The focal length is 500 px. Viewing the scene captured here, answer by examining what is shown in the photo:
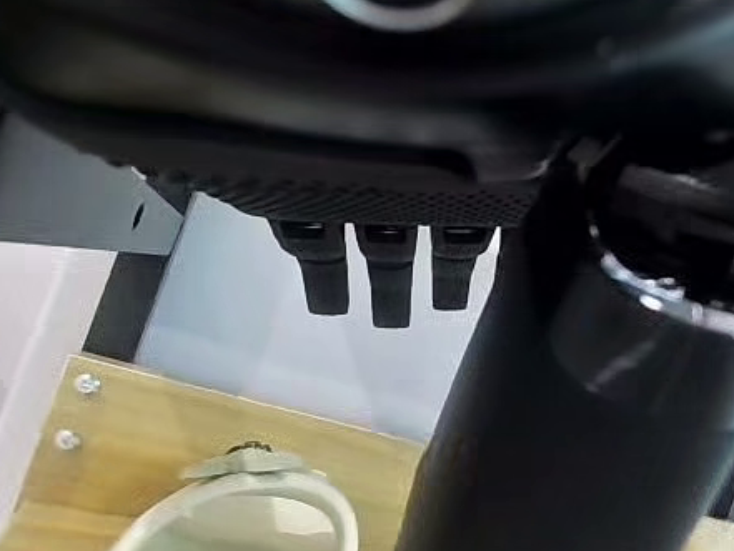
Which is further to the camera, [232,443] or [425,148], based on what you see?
[232,443]

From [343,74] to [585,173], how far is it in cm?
2.9

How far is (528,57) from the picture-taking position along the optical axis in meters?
0.05

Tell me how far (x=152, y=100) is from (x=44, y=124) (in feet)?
0.04

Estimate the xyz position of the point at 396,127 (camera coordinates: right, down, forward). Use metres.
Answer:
(0.003, -0.016, 0.056)

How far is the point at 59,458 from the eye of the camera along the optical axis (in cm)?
30.2

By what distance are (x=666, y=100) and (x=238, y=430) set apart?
30.5 cm

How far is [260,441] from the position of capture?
0.32m

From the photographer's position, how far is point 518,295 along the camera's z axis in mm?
59

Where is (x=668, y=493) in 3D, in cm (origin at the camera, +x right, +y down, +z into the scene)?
(3.5, 2.5, 5.2)

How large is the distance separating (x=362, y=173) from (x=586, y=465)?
0.04m

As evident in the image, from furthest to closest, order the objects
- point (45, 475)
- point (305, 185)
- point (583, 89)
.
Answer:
point (45, 475), point (305, 185), point (583, 89)

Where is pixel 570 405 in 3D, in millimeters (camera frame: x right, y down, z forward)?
(23, 15, 53)

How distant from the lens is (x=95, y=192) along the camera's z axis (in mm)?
142

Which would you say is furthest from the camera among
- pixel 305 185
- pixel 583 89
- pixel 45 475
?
pixel 45 475

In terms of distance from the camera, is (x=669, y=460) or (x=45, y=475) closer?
(x=669, y=460)

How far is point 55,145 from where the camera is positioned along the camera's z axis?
100mm

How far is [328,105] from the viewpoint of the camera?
0.179 feet

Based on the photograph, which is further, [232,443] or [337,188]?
[232,443]

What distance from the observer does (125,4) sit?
0.05 metres

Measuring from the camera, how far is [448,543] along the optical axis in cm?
6.7
